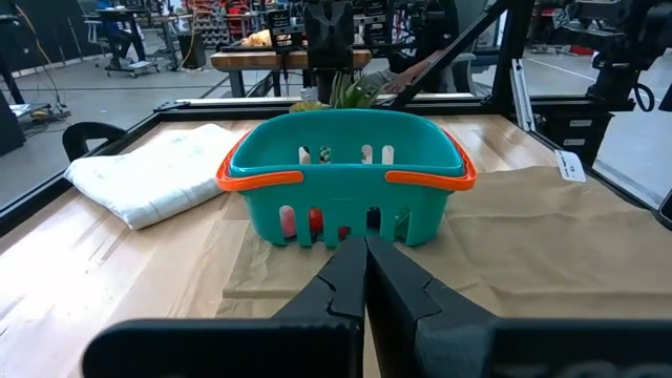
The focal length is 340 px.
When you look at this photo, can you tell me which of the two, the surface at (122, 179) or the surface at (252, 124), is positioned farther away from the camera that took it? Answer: The surface at (252, 124).
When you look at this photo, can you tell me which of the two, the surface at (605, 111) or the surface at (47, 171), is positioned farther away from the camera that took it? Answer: The surface at (47, 171).
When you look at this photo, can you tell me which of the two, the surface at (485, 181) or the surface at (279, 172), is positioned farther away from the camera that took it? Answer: The surface at (485, 181).
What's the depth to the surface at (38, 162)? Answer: Around 2497 mm.
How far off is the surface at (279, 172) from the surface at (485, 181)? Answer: Around 305 mm.
